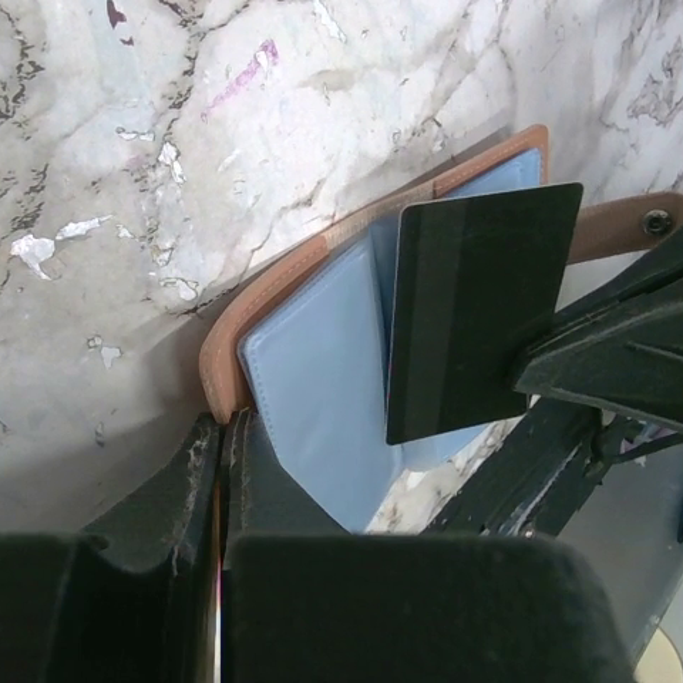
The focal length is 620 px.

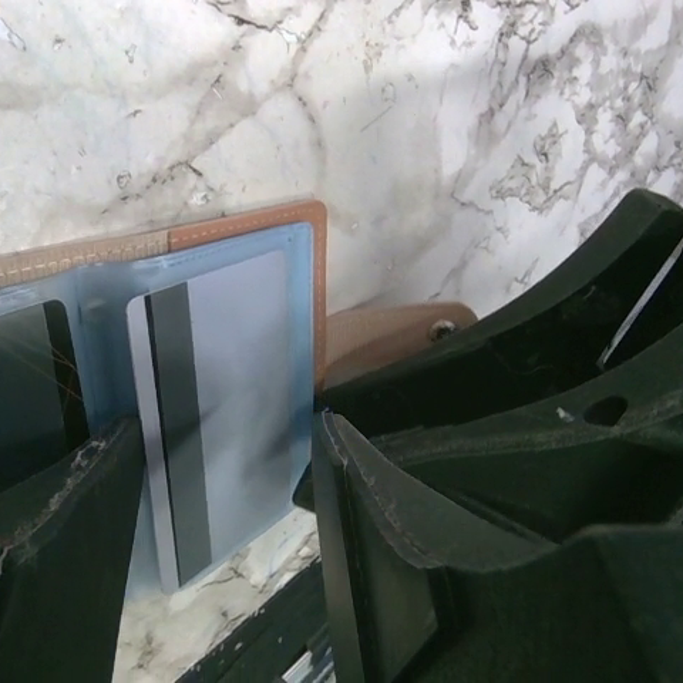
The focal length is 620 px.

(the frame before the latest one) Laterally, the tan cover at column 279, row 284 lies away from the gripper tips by 1.2 centimetres to the right.
